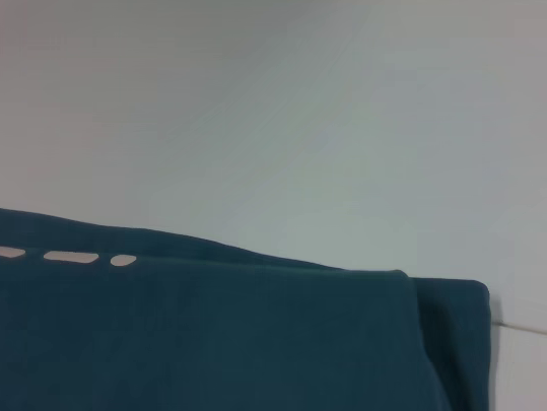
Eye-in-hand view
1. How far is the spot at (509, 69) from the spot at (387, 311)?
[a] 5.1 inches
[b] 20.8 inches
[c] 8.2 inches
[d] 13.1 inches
d
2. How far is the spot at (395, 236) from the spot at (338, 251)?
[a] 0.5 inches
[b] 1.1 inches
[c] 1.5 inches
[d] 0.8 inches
c
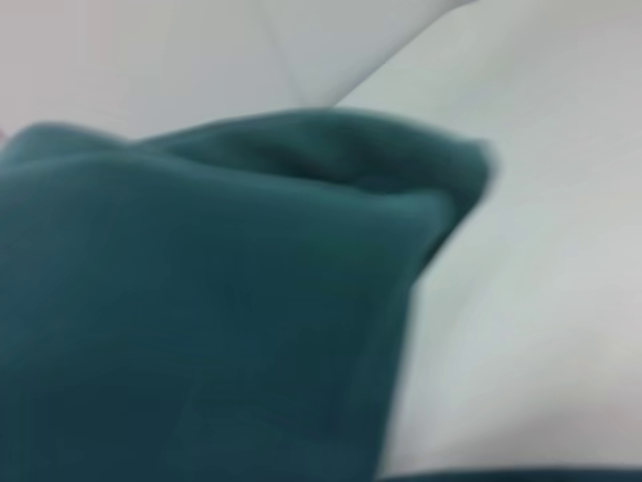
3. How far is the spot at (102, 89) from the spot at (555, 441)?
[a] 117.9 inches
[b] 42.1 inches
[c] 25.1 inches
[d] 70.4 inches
c
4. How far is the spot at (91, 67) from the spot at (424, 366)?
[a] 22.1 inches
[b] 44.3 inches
a
